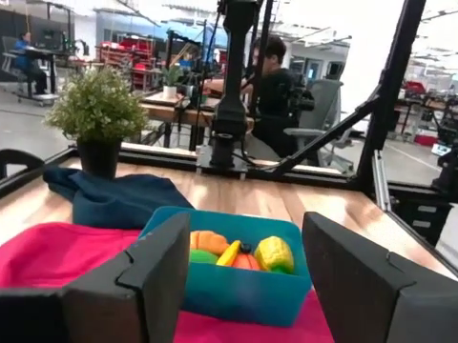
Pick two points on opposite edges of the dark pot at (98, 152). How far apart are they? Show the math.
Actual size ≈ 7.1 cm
Opposite edges: (80, 159), (117, 159)
Size in pixels = 117 - 80 = 37 px
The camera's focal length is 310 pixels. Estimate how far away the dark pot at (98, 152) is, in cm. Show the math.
Depth = focal length · actual size / size in pixels = 310 · 7.1 / 37 = 59.5 cm
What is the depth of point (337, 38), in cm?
459.0
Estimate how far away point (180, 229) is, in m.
0.09
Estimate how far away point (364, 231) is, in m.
0.58
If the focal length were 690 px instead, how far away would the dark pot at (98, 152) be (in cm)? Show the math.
Depth = focal length · actual size / size in pixels = 690 · 7.1 / 37 = 132.4 cm
